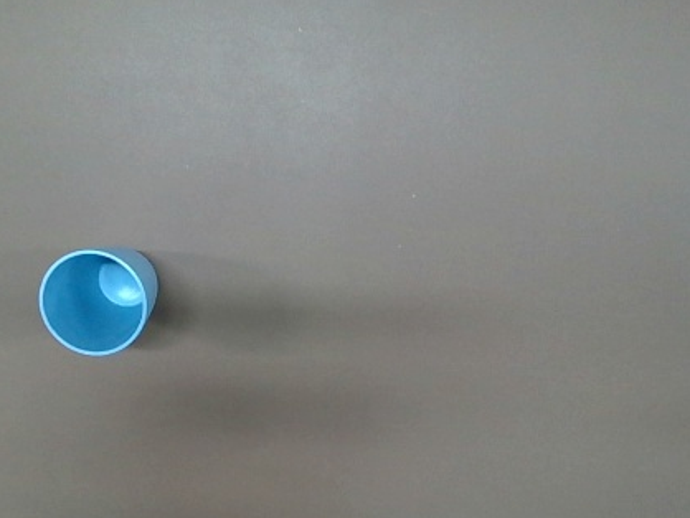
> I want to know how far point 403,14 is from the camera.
I'd estimate 53.6 cm.
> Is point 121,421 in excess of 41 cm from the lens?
Yes
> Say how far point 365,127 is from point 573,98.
~17.4 cm
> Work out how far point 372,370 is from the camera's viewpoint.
Close to 58.0 cm.
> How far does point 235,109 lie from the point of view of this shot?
Roughly 53.3 cm from the viewpoint.
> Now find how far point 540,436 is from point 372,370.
About 17.2 cm, straight-line.
